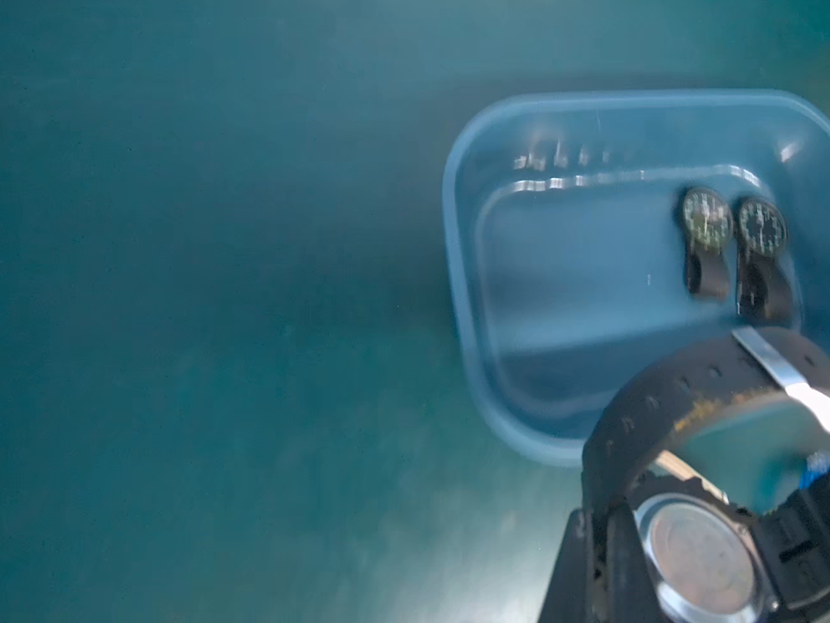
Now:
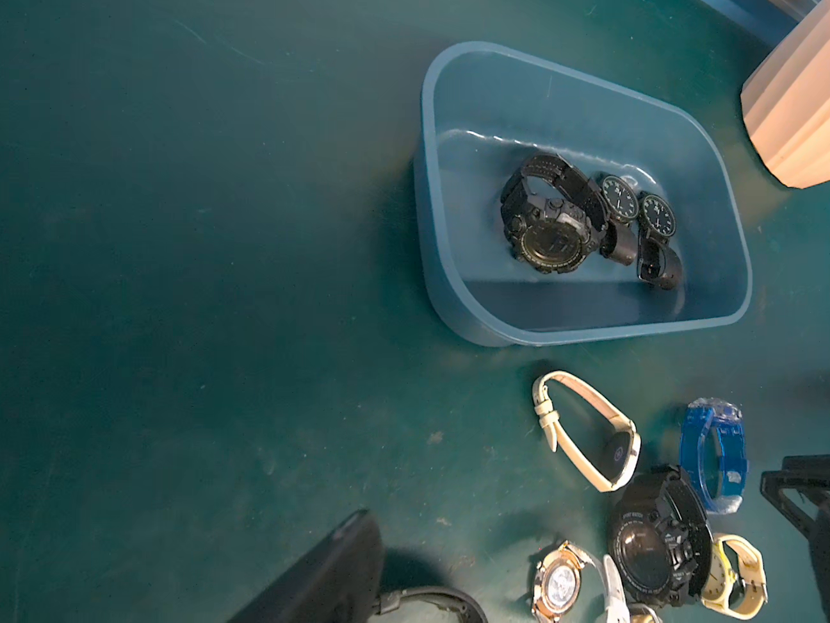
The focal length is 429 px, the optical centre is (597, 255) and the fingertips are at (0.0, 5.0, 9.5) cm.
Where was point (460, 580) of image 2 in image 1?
out of view
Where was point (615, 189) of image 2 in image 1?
[702, 206]
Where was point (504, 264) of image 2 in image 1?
[559, 332]
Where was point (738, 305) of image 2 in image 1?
out of view
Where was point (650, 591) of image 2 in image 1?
out of view
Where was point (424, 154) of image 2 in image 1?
[447, 265]
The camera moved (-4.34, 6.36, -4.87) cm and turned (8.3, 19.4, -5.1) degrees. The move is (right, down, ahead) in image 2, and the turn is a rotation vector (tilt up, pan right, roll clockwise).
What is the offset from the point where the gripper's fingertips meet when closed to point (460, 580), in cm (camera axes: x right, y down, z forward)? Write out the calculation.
In image 1: out of view, so can't triangulate
Estimated depth ~ 21.7 cm
Right of the camera ~ -6.9 cm
Down from the camera ~ 15.3 cm
Offset = (right, down, depth) - fingertips = (-6.9, 15.3, 21.7) - (0.0, 5.0, 9.5) = (-6.9, 10.3, 12.2) cm
Between the fingers? no
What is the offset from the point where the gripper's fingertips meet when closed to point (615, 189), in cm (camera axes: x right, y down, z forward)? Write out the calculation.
In image 1: (702, 206)
Lens distortion: small
Corrected for the turn = (702, 206) rotated by (-8.3, -19.4, 5.1) degrees = (555, 272)
Parallax in y = 272 - 189 = 83 px
Pixels from centre = 272 - 255 = 17 px
Depth = (focal length * move down - pixels from centre * move ahead) / parallax = (429 * 6.36 - 17 * (-4.87)) / 83 = (2728.44 - (-82.79)) / 83 = 2811.23 / 83 = 33.9 cm
Right of the camera ~ 1.5 cm
Down from the camera ~ -4.9 cm
Offset = (right, down, depth) - fingertips = (1.5, -4.9, 33.9) - (0.0, 5.0, 9.5) = (1.5, -9.9, 24.4) cm
Between the fingers? no
